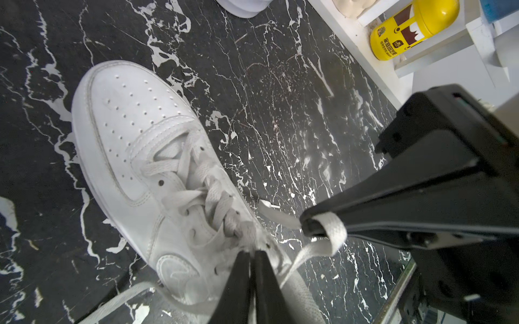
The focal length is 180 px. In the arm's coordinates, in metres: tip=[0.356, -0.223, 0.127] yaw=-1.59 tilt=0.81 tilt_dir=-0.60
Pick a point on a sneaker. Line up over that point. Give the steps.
Sneaker: at (165, 191)
Spot straight below the gripper: (254, 260)
Offset right in the image ≈ -0.041 m
Offset up in the image ≈ 0.033 m
Image right, in the arm's axes = (cos(yaw), sin(yaw)) = (cos(-1.59), sin(-1.59)) = (-0.019, -1.000)
Image up, in the arm's axes = (-sin(yaw), cos(yaw)) = (1.000, -0.019)
Move = offset right × image right + offset up × image up = -0.041 × (-0.019, -1.000) + 0.033 × (1.000, -0.019) = (0.034, 0.040) m
New position = tip + move = (0.356, -0.223) + (0.034, 0.040) = (0.390, -0.183) m
Distance to move = √(0.034² + 0.040²) = 0.052 m
Already lined up (within 0.02 m)? 0.052 ≥ 0.02, so no
